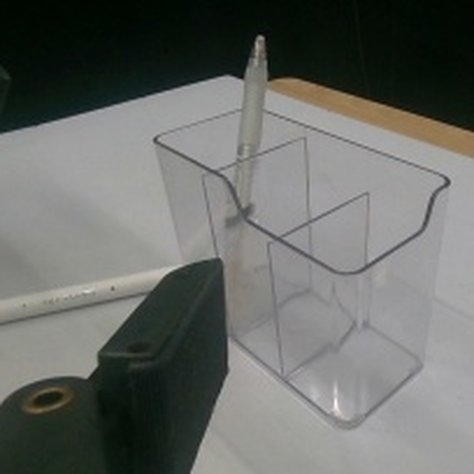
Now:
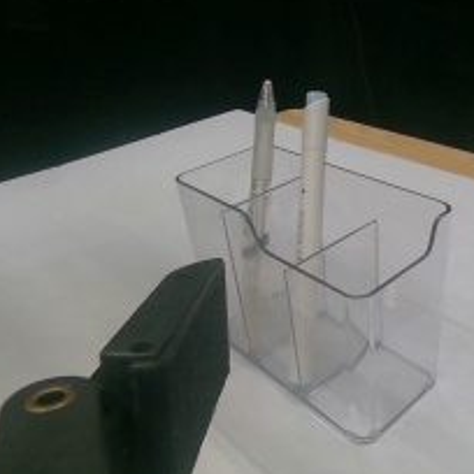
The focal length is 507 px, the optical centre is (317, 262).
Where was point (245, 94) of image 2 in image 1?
[236, 60]
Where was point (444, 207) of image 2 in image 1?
[443, 181]
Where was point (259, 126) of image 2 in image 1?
[248, 86]
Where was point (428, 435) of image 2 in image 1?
[414, 421]
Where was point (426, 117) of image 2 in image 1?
[421, 94]
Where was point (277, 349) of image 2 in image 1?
[258, 326]
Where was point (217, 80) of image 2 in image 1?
[207, 45]
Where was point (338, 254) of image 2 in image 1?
[325, 227]
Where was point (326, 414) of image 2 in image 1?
[307, 396]
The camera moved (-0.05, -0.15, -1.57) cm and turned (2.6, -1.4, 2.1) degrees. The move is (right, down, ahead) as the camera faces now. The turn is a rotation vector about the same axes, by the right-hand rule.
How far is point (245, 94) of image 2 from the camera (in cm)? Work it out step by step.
Match in image 1: (236, 60)
Lens distortion: small
Corrected for the turn = (236, 60) rotated by (-2.6, 1.4, -2.1) degrees = (243, 90)
Parallax in y = 90 − 94 = -4 px, too small to triangulate
Depth by eye ≈ 115.7 cm
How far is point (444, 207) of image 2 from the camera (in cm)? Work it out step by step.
Match in image 1: (443, 181)
Lens distortion: small
Corrected for the turn = (443, 181) rotated by (-2.6, 1.4, -2.1) degrees = (453, 199)
Parallax in x = 453 − 444 = 9 px, too small to triangulate
Depth by eye ≈ 21.2 cm
